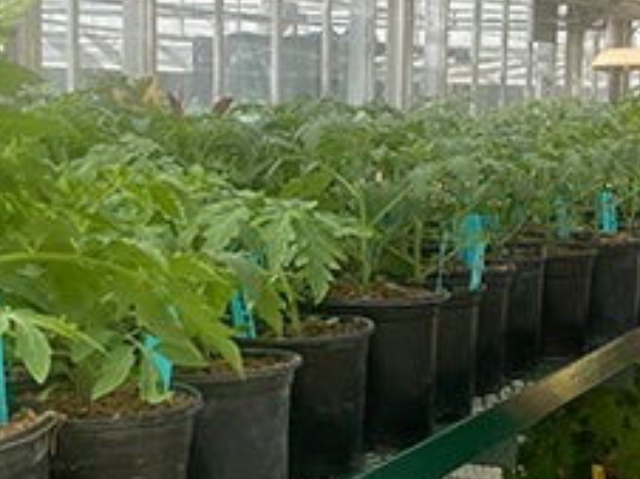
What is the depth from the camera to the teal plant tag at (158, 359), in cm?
150.0
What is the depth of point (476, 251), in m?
2.512
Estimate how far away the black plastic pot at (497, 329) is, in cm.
266.8
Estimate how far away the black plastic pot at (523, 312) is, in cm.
285.4
